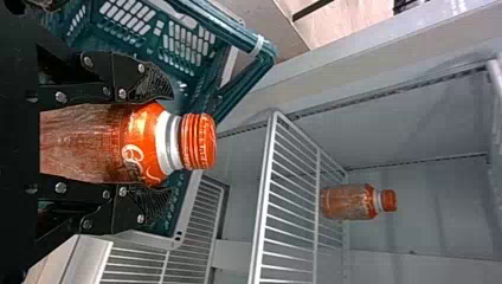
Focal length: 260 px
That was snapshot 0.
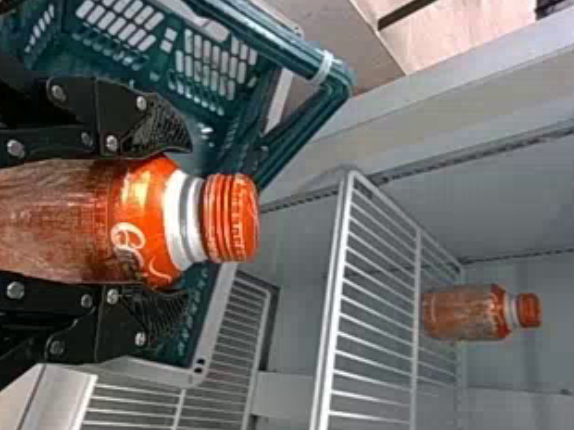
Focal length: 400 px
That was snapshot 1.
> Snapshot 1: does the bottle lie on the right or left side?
right
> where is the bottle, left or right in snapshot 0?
right
